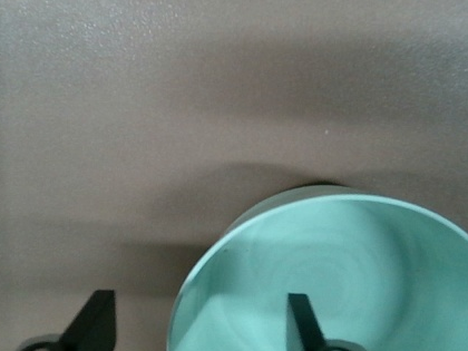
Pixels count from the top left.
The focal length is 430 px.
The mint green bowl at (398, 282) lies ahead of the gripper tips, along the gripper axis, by 24 millimetres.
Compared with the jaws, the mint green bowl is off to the right.
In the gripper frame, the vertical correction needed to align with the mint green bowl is 9 millimetres up.
